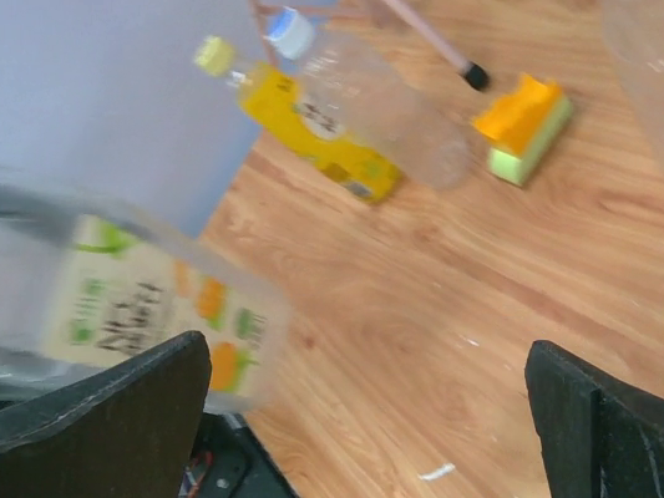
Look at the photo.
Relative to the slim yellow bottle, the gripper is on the right.
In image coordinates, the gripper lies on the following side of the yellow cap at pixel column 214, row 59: right.
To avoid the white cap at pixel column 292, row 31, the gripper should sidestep right.
